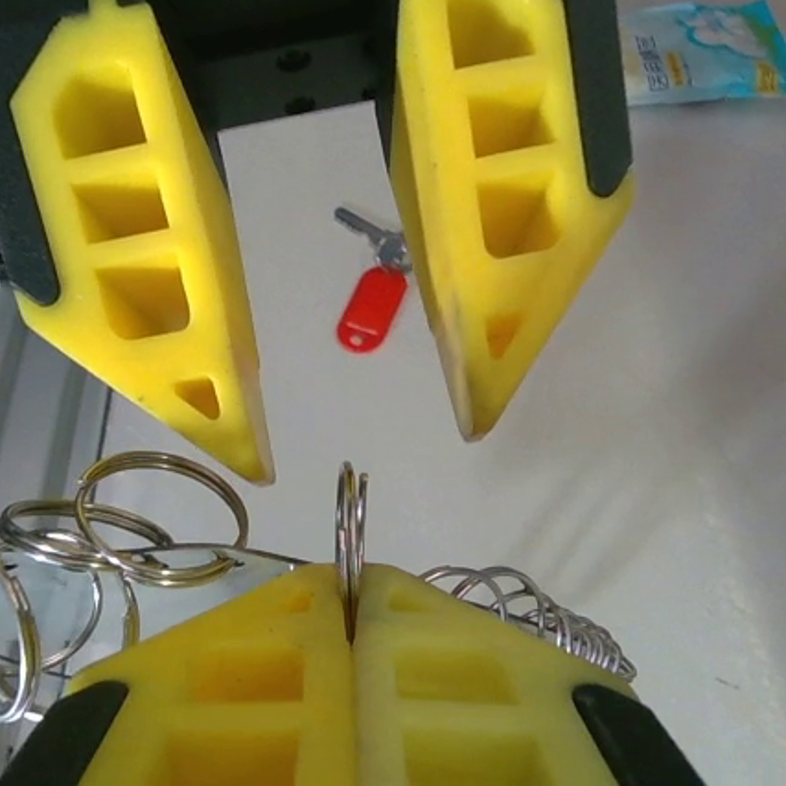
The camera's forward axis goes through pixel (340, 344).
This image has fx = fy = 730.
In the camera's frame, with x right, y forward, z up, what is the (x, y, z) position of the blue packet in cm?
Answer: [19.2, 40.0, 16.4]
Report x, y, z in cm for the red key, relative to the camera, with axes x right, y forward, z up.
Answer: [1.5, 32.7, 1.9]
